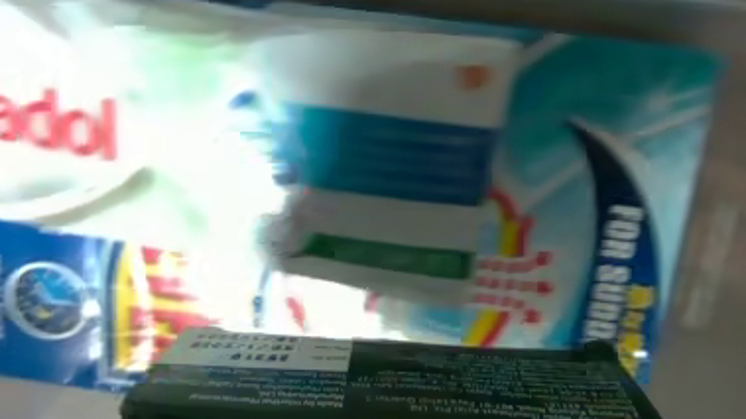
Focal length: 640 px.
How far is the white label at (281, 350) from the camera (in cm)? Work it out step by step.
True span ≈ 2.4 cm
Endpoints: (174, 345), (349, 354)
Apparent span = √((349 - 174)² + (354 - 345)²) = 175 px
Depth = focal length · true span / apparent span = 640 · 2.4 / 175 = 8.8 cm
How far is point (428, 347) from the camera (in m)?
0.09
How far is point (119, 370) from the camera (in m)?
0.14
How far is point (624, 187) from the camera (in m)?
0.14
